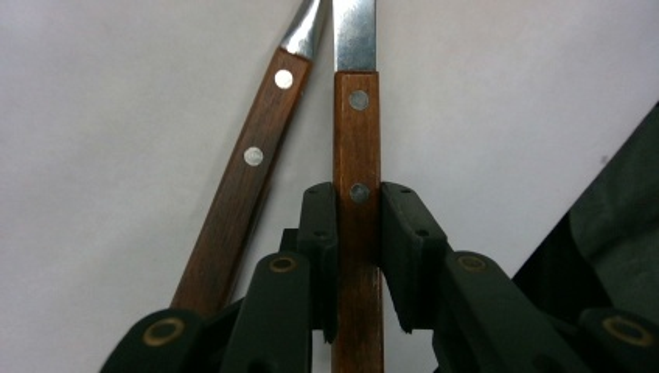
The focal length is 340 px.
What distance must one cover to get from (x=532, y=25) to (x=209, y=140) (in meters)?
0.13

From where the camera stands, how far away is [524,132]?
0.429ft

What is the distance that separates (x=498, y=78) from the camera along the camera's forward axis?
130 millimetres

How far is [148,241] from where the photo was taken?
0.363ft

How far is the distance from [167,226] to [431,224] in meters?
0.09

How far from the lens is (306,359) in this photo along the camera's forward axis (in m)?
0.05

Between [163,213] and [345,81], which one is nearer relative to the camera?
[345,81]

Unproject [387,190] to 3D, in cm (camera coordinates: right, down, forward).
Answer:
(1.5, 0.1, 8.9)

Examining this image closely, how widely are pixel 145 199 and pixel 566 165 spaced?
157mm

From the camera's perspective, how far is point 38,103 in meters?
0.11

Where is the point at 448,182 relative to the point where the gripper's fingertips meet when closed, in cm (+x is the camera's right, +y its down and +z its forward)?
(3.5, -0.9, 1.2)

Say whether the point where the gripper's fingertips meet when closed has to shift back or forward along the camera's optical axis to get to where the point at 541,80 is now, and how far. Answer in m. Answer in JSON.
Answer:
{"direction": "forward", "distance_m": 0.019}

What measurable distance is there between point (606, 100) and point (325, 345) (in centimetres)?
14.6

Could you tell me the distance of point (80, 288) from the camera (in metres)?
0.11

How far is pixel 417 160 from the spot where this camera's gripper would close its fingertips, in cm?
3.0

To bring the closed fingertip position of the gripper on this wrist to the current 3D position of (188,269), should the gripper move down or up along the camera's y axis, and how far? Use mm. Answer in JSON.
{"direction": "down", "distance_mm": 19}

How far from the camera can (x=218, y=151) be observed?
0.12 m

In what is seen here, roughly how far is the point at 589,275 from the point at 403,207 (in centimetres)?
17.1

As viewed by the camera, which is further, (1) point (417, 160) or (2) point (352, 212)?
(1) point (417, 160)

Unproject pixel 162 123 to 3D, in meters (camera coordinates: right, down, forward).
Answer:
(-0.056, -0.021, 0.113)

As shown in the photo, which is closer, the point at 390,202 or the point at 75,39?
the point at 390,202

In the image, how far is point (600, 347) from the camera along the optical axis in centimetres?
5.0

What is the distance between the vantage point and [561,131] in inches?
5.23

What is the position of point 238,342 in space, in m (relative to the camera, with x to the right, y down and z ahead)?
(-0.013, 0.022, 0.048)

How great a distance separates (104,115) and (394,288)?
0.11 metres
